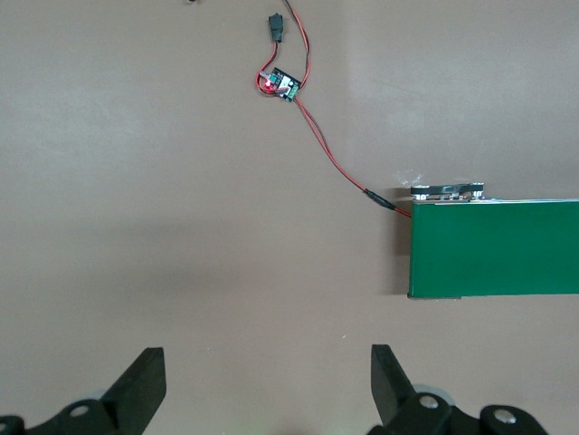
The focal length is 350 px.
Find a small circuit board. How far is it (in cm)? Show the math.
Location: (280, 81)
Edges: (269, 76), (296, 93)
Size in the image = sqrt((296 - 269)^2 + (93 - 76)^2) = 32 px
Actual size ≈ 4.9 cm
Distance from the camera = focal length * actual size / size in the image = 350 * 4.9 / 32 = 53.6 cm
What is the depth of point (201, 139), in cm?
57.8
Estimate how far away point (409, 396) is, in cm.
11.3
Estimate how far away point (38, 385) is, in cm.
66.3
